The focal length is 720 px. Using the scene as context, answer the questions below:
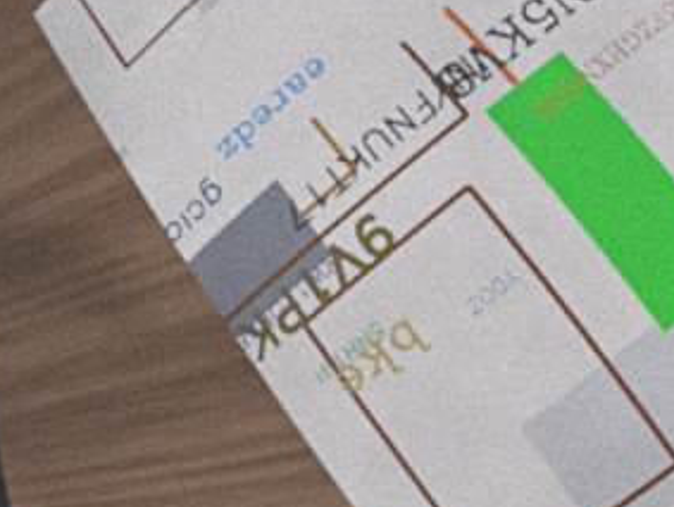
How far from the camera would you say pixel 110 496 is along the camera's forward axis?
172 mm

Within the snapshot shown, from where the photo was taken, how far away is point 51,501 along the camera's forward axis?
0.588 ft

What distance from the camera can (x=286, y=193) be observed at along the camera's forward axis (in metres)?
0.162

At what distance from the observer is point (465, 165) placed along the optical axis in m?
0.148

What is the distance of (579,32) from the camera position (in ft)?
0.468
